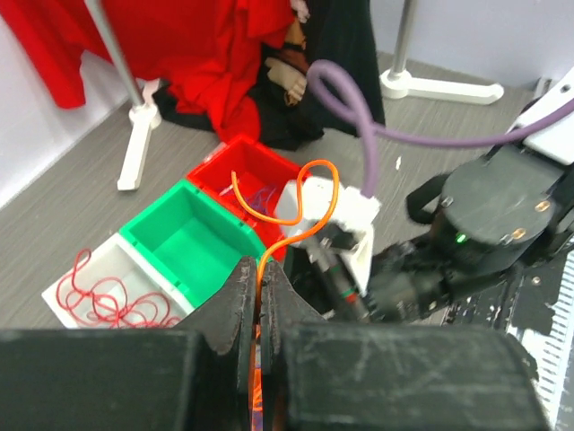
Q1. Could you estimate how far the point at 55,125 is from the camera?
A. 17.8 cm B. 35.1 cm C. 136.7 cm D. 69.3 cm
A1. D

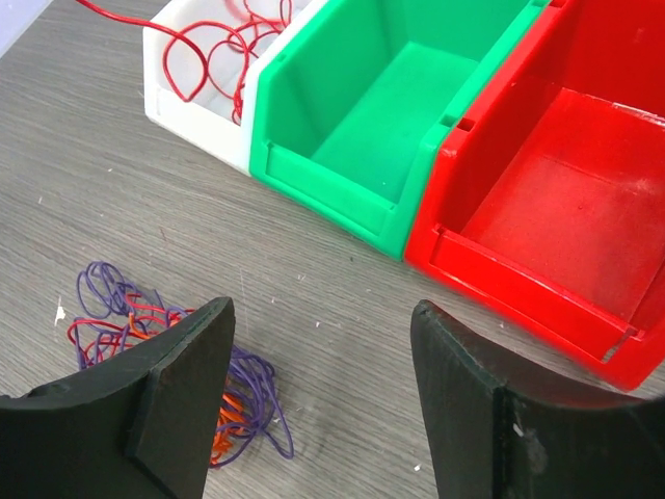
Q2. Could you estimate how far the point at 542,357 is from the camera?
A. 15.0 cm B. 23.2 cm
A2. B

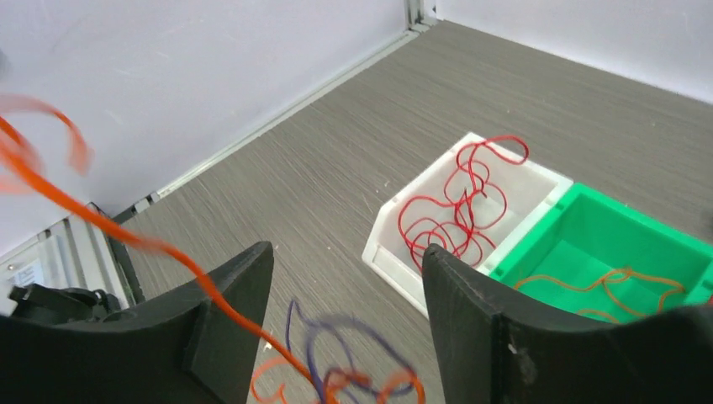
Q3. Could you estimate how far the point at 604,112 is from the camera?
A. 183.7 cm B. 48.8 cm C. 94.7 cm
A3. B

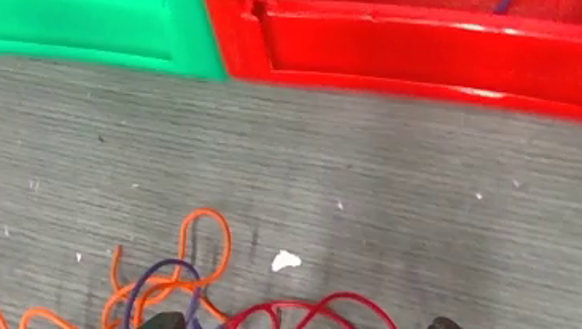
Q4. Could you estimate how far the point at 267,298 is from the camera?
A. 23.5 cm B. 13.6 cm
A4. A

